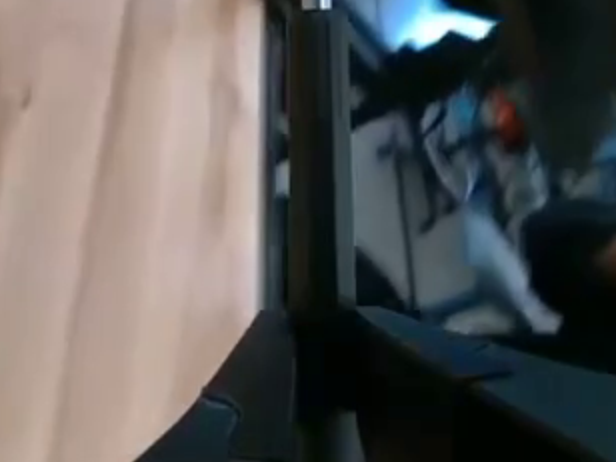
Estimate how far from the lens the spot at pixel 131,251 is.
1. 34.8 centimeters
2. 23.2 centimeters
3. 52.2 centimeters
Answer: 1. 34.8 centimeters
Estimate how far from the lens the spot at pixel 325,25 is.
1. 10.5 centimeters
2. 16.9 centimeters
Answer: 1. 10.5 centimeters
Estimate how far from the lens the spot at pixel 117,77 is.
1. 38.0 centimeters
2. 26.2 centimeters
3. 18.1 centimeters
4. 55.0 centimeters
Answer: 1. 38.0 centimeters
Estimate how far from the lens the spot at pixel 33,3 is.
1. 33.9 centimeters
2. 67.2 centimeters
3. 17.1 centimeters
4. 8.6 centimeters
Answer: 1. 33.9 centimeters
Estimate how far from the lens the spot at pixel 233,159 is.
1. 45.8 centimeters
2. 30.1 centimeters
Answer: 1. 45.8 centimeters
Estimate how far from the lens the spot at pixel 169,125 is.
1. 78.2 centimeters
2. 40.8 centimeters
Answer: 2. 40.8 centimeters
